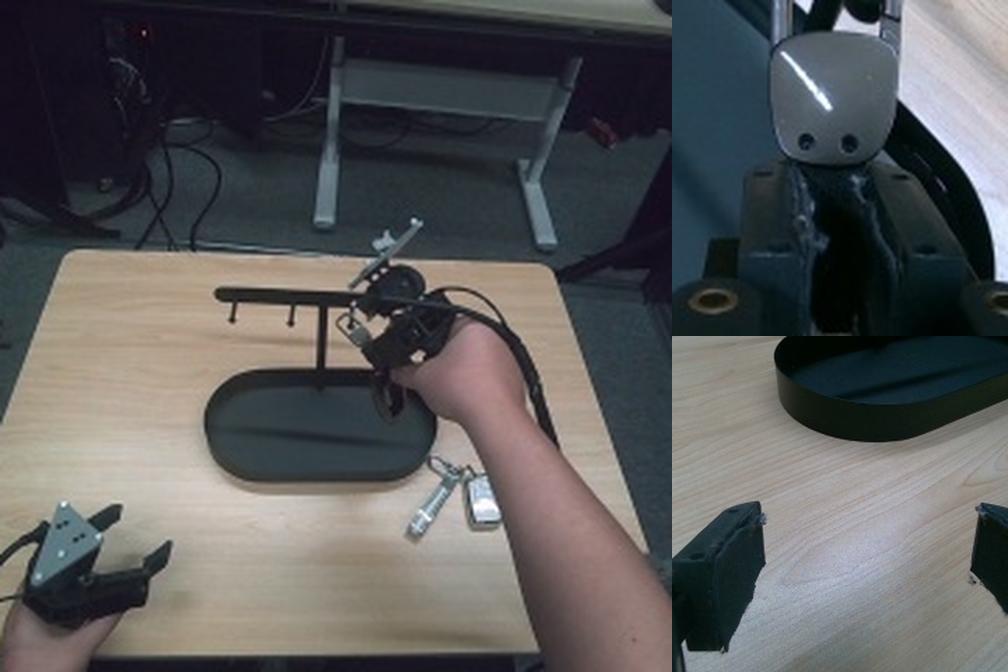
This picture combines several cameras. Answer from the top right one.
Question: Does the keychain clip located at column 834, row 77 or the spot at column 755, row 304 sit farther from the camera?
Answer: the keychain clip located at column 834, row 77

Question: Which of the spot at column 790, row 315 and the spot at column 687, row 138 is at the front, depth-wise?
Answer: the spot at column 790, row 315

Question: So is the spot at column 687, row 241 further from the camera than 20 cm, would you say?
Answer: yes

